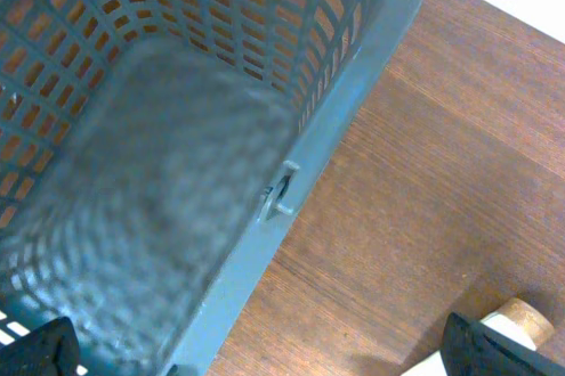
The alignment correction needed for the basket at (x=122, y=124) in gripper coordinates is 16.2 cm to the left and 3.2 cm down.
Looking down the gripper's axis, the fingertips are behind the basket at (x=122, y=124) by 35.1 cm.
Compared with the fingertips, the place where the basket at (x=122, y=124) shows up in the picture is higher.
